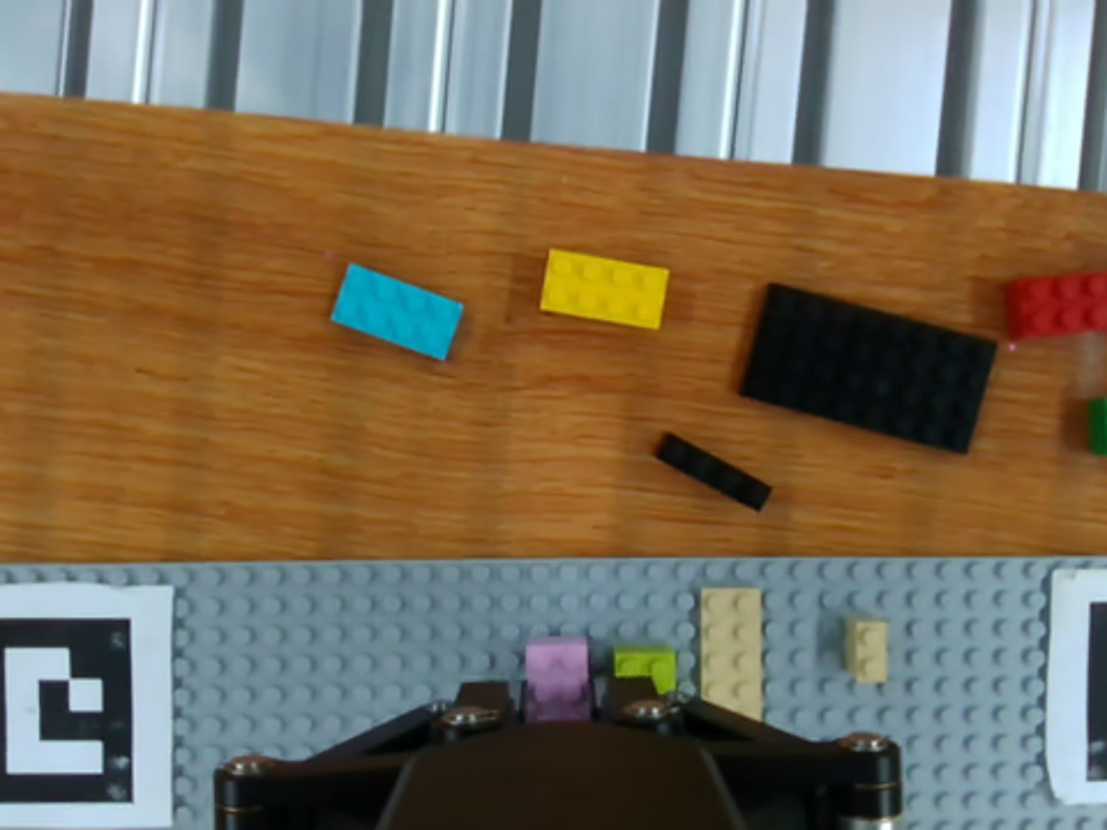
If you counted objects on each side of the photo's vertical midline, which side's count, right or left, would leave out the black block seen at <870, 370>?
left
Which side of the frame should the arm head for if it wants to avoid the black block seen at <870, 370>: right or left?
left
